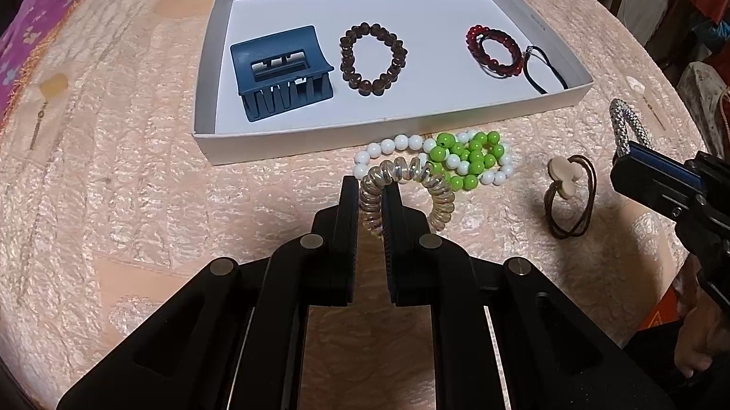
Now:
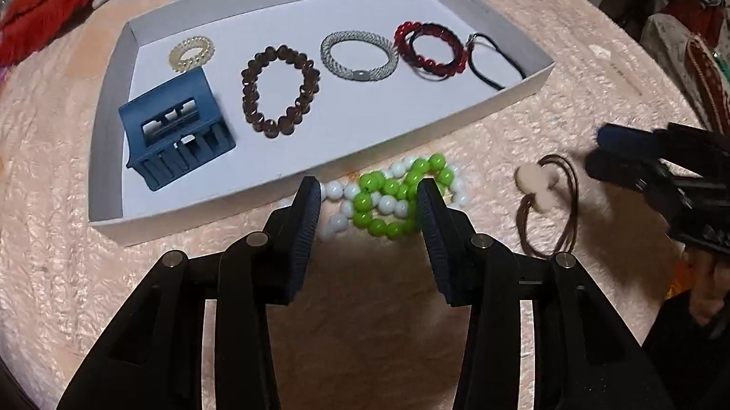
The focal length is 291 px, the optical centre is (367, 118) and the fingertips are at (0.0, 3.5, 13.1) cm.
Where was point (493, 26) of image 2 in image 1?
[547, 42]
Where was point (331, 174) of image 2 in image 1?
[413, 130]
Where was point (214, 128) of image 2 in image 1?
[324, 76]
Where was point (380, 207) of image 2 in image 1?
[448, 163]
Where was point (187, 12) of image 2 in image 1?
out of view
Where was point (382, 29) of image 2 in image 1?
[456, 27]
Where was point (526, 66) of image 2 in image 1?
[569, 81]
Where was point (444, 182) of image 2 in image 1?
[496, 154]
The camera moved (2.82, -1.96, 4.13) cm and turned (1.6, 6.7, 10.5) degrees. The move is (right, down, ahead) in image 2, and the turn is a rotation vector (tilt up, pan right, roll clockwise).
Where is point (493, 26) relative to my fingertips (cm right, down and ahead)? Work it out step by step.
Same point in image 1: (547, 42)
Lens distortion: too large to triangulate
Depth ≈ 25.7 cm
Right of the camera ≈ 12.4 cm
Down from the camera ≈ -9.0 cm
Offset = (right, down, depth) - fingertips = (12.4, -9.0, 25.7) - (0.0, 3.5, 13.1) = (12.4, -12.5, 12.6) cm
Is that point where the fingertips would close? no
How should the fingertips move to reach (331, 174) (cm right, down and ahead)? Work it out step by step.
Same point in image 1: (413, 130)
Lens distortion: small
Without the rotation = (413, 130) rotated by (-1.6, -6.7, -10.5) degrees = (381, 133)
Shift in x = 381 - 331 = 50 px
Pixels from centre = 381 - 367 = 14 px
Depth = (focal length · move right - pixels from centre · move ahead) / shift = (291 · 2.82 - 14 · 4.13) / 50 = (820.62 - 57.82) / 50 = 762.8 / 50 = 15.3 cm
Right of the camera = (x - centre x) · depth / focal length = (331 - 367) · 15.3 / 291 = -1.9 cm
Down from the camera = (y - centre y) · depth / focal length = (174 - 118) · 15.3 / 291 = 2.9 cm
Offset = (right, down, depth) - fingertips = (-1.9, 2.9, 15.3) - (0.0, 3.5, 13.1) = (-1.9, -0.6, 2.2) cm
Is that point where the fingertips would close? no
